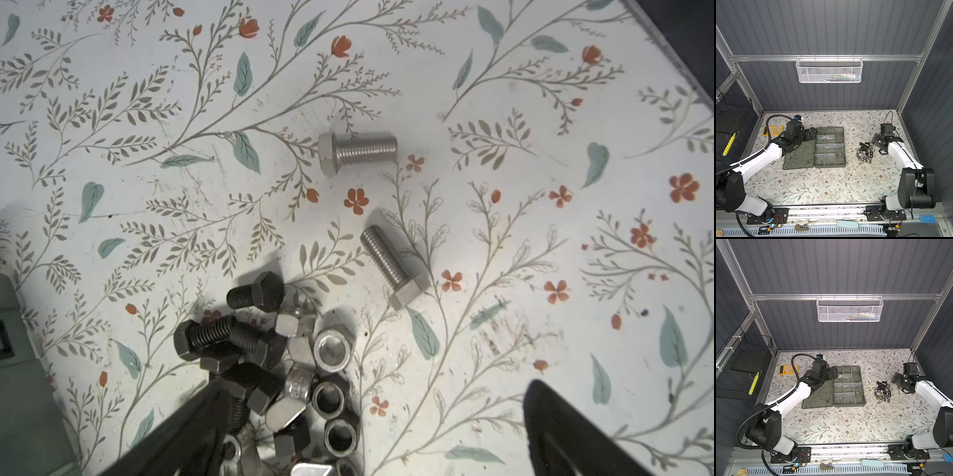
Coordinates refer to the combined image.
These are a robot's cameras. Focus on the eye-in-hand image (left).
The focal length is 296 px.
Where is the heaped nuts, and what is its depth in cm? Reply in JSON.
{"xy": [331, 349], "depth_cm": 18.5}
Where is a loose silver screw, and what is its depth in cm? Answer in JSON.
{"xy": [393, 268], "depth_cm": 17.8}
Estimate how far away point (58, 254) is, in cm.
22.8
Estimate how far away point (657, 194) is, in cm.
17.7
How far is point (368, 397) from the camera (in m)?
0.189
